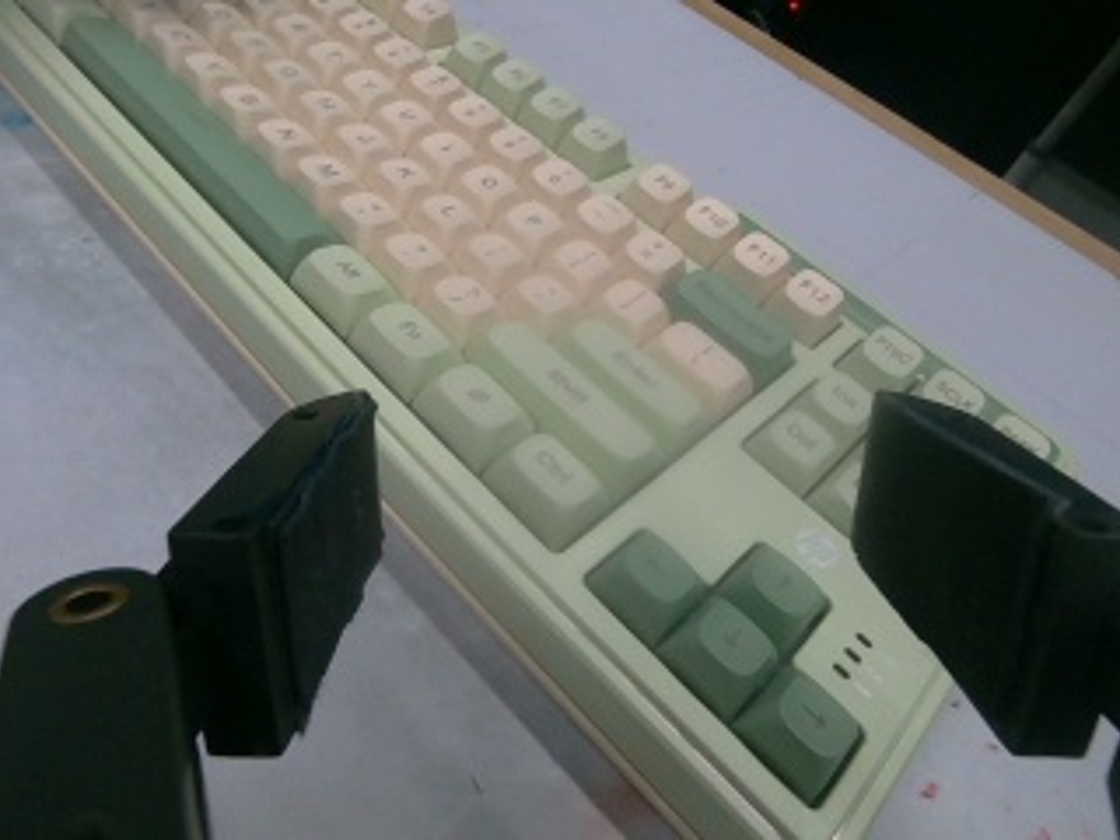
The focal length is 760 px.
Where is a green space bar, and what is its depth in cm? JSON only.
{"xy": [264, 208], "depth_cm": 18.8}
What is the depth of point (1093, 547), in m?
0.068
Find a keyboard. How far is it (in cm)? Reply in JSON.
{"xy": [421, 229], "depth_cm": 20.1}
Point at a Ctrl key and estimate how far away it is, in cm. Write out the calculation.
Pixel: (547, 484)
Endpoints: (511, 448), (585, 527)
Apparent size = √((585 - 511)² + (527 - 448)²) = 108 px
Real size ≈ 2.2 cm
Distance = focal length · real size / apparent size = 760 · 2.2 / 108 = 15.5 cm
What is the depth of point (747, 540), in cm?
16.5
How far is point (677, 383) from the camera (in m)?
0.183
